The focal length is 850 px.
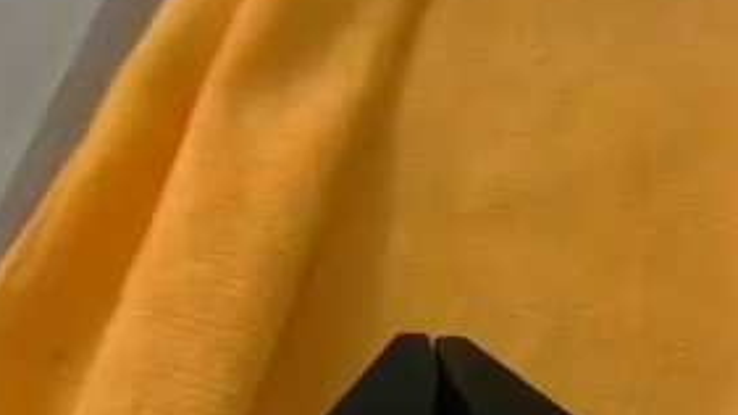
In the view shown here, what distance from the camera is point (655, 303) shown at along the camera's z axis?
0.605ft

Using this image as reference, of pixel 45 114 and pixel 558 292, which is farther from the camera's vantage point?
pixel 45 114

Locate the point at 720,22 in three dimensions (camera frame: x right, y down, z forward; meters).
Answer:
(0.090, -0.047, 0.218)

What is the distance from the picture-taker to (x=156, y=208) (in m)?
0.185

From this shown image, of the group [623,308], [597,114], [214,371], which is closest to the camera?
[214,371]

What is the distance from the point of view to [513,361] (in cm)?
17.7

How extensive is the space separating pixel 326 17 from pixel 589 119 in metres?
0.067

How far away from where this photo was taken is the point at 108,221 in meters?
0.183

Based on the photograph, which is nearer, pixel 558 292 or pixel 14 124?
pixel 558 292

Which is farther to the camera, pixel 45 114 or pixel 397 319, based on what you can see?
pixel 45 114

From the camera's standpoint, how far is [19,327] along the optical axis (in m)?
0.173

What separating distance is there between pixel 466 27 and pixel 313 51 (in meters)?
0.040

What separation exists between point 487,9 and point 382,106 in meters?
0.041

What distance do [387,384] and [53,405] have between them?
107mm

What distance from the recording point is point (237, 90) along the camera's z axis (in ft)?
0.621

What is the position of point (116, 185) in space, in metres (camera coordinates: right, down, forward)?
(-0.055, -0.005, 0.186)

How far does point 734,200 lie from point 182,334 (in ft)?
0.416

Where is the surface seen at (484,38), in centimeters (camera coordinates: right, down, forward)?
(2.8, -4.2, 21.1)

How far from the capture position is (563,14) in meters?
0.216

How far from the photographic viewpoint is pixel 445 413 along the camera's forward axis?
0.085 m

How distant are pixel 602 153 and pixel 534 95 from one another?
21 millimetres

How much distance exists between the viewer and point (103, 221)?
18.3cm

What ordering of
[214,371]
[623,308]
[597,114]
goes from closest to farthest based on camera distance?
[214,371]
[623,308]
[597,114]
